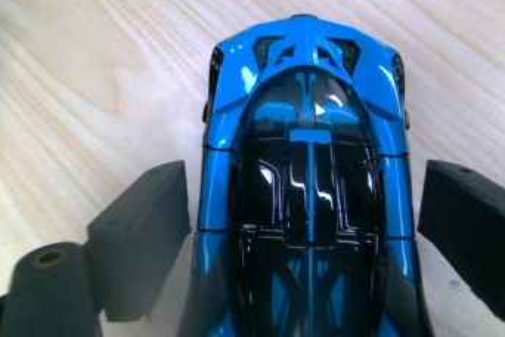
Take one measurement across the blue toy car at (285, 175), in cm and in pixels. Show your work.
Actual span ≈ 5.1 cm
Opposite edges: (203, 175), (408, 175)
Span in pixels = 408 − 203 = 205 px
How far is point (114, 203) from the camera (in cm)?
6.8
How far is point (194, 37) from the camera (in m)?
0.14
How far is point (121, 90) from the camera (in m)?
0.13
